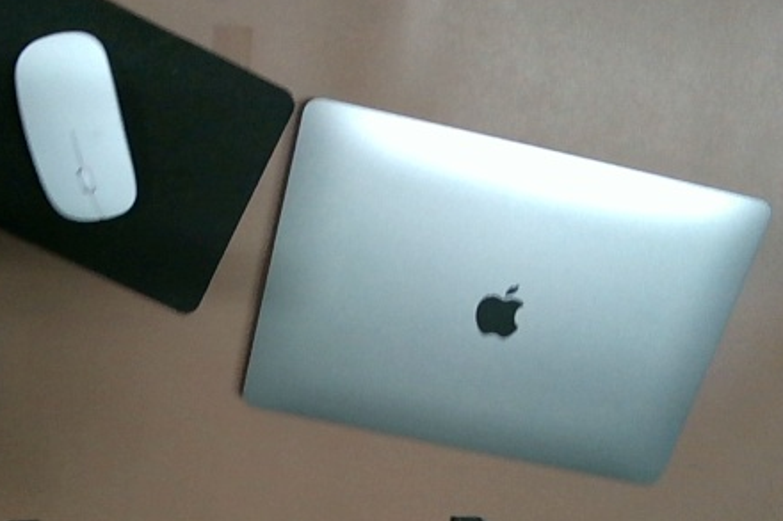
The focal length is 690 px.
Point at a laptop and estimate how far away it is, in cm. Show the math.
Position in the image: (479, 292)
Edge pixels: (272, 248), (717, 344)
Size in pixels = √((717 - 272)² + (344 - 248)²) = 455 px
True size ≈ 30.5 cm
Depth = focal length × true size / size in pixels = 690 × 30.5 / 455 = 46.3 cm
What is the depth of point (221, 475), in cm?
49.9
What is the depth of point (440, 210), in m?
0.435
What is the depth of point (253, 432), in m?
0.489
